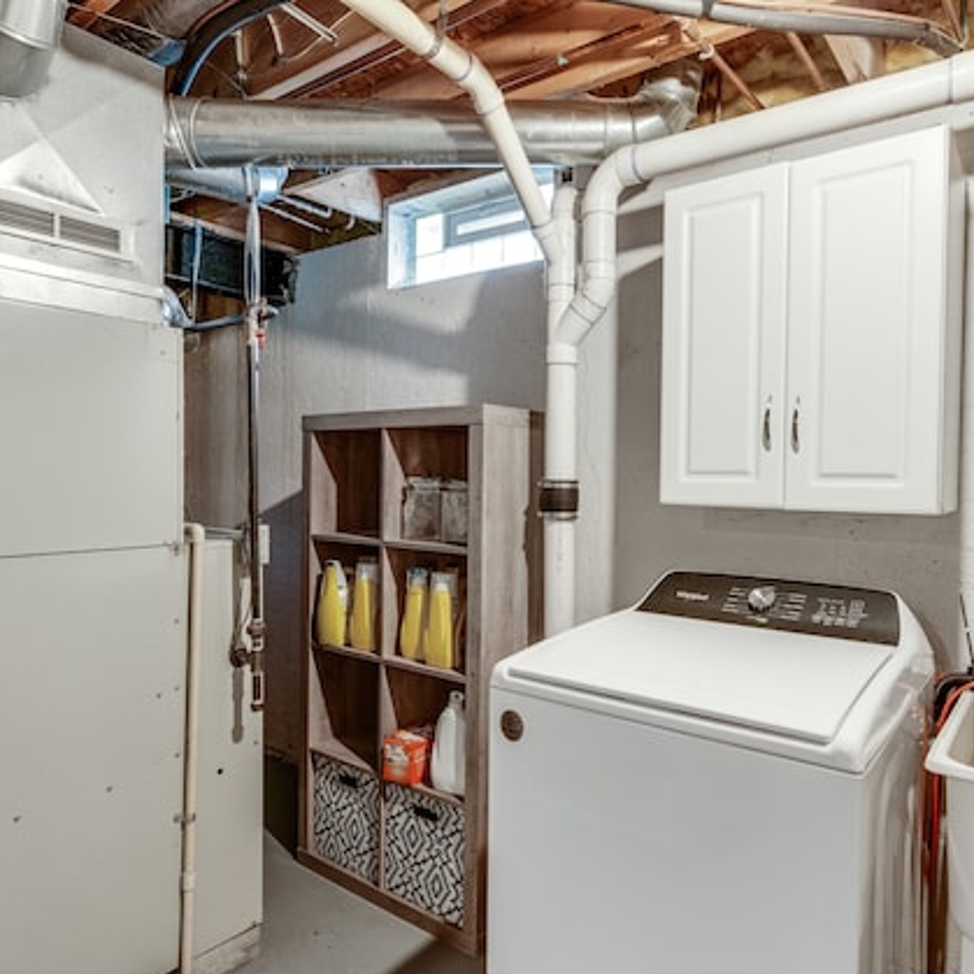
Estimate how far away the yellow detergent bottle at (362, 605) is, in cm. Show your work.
Edge pixels: (365, 558), (362, 651)
Actual span ~ 30.9 cm
Span in pixels = sqrt((365 - 362)**2 + (651 - 558)**2) = 93 px
Focal length ~ 760 px
Distance = focal length * actual span / span in pixels = 760 * 30.9 / 93 = 252.5 cm
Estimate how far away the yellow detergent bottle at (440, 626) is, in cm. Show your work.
Edge pixels: (442, 571), (439, 668)
Actual span ~ 29.6 cm
Span in pixels = sqrt((442 - 439)**2 + (668 - 571)**2) = 97 px
Distance = focal length * actual span / span in pixels = 760 * 29.6 / 97 = 231.9 cm
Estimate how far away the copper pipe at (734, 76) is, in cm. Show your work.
Edge pixels: (707, 49), (760, 110)
Actual span ~ 21.4 cm
Span in pixels = sqrt((760 - 707)**2 + (110 - 49)**2) = 81 px
Distance = focal length * actual span / span in pixels = 760 * 21.4 / 81 = 200.8 cm
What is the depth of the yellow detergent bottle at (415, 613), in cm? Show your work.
Edge pixels: (417, 566), (410, 659)
Actual span ~ 29.3 cm
Span in pixels = sqrt((417 - 410)**2 + (659 - 566)**2) = 93 px
Distance = focal length * actual span / span in pixels = 760 * 29.3 / 93 = 239.4 cm
